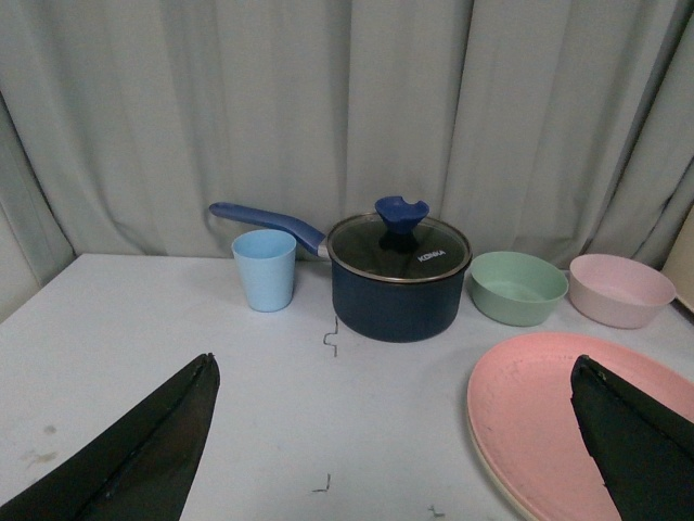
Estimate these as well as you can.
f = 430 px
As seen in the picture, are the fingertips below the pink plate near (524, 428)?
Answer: no
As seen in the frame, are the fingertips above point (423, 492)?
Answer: yes
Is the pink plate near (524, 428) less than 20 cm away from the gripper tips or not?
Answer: no
